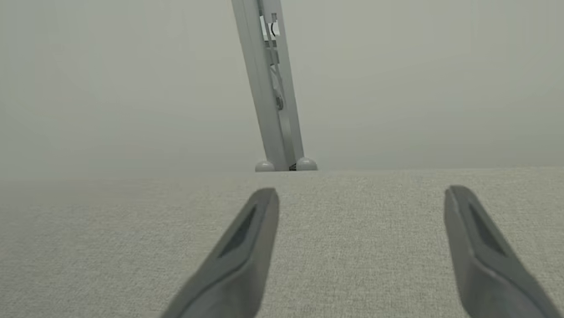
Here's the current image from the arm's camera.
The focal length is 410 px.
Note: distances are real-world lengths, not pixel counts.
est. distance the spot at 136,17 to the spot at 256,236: 714 mm
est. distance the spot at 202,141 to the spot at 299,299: 554 mm
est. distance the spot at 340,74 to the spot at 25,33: 561 mm
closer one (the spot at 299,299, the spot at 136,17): The spot at 299,299
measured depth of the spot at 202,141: 804 mm
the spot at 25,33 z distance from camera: 786 mm
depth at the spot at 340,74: 681 mm
